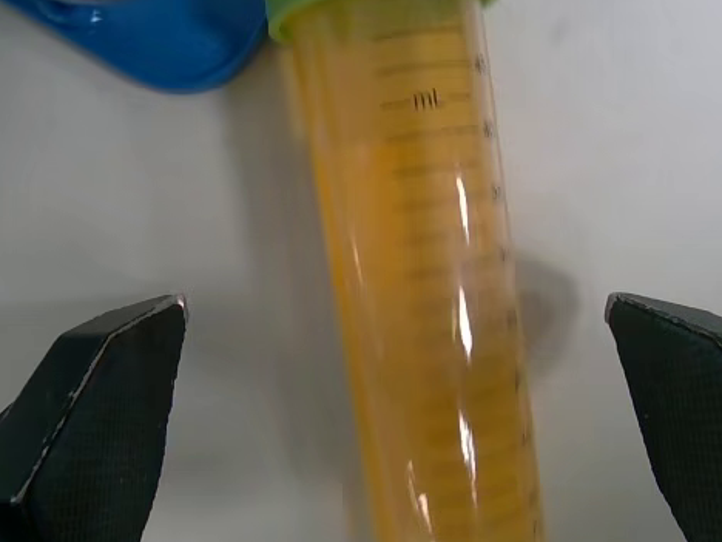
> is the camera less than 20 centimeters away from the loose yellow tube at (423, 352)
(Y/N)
Y
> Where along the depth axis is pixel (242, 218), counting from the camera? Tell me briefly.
11.3 centimeters or so.
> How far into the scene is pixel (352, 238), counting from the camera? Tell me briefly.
I'd estimate 9.5 centimeters.
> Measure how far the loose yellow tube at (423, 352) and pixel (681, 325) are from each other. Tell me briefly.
It comes to 3.5 centimeters.
